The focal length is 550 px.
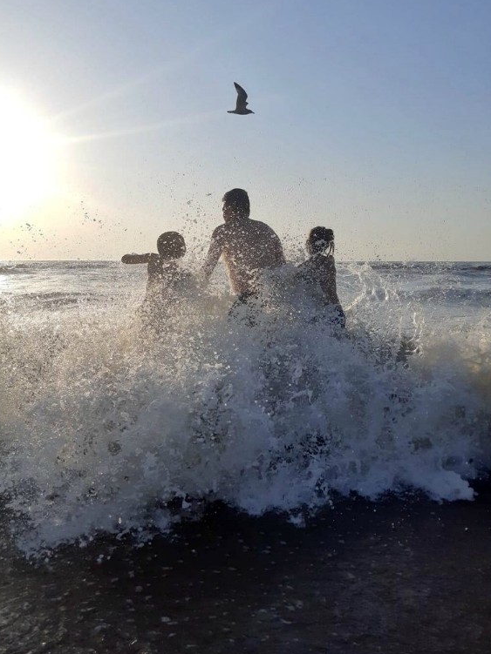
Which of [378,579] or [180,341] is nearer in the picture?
[378,579]

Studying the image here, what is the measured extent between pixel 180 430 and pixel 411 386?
7.09 feet

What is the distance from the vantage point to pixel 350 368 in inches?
194

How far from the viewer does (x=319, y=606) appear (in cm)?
271

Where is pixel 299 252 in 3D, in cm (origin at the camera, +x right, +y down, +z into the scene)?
(60, -84, 616)

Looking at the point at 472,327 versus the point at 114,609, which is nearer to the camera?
the point at 114,609

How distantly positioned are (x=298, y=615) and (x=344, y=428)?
2114mm

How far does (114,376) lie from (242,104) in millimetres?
4341

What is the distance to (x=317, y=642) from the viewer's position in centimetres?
244

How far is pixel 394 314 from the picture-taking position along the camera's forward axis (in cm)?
860

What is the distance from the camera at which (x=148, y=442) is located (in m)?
4.07

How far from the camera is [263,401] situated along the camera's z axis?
449 cm

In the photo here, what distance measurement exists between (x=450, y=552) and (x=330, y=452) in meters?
1.35

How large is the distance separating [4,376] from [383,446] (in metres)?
3.67

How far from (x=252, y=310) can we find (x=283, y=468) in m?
1.78

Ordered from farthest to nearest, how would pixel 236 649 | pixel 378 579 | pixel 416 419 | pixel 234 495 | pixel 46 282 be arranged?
pixel 46 282 → pixel 416 419 → pixel 234 495 → pixel 378 579 → pixel 236 649

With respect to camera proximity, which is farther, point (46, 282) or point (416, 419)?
point (46, 282)

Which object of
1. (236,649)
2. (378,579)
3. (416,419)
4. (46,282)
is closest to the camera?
(236,649)

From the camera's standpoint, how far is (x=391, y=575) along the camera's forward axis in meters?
2.99

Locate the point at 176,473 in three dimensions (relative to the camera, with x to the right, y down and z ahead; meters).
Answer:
(-0.50, 1.07, 4.02)

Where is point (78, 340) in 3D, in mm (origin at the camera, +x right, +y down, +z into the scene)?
(-1832, 143, 6029)

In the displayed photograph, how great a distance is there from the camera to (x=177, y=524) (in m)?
3.59

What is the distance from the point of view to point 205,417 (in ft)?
13.9
